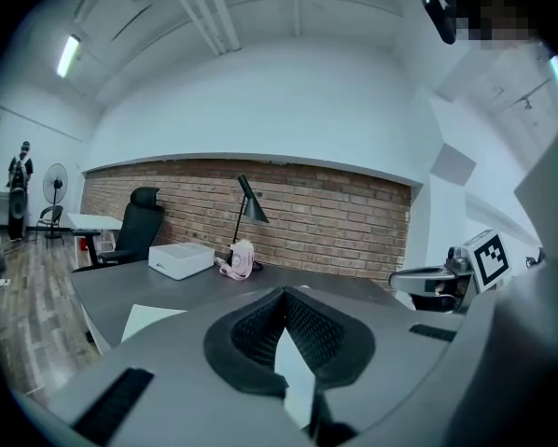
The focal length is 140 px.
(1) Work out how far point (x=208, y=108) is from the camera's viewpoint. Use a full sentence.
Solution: Looking through the camera, point (x=208, y=108) is about 33.4 inches away.
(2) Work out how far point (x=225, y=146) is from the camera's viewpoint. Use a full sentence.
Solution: The depth of point (x=225, y=146) is 32.2 inches.
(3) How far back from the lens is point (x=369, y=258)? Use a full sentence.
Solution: The estimated depth of point (x=369, y=258) from the camera is 32.4 inches.
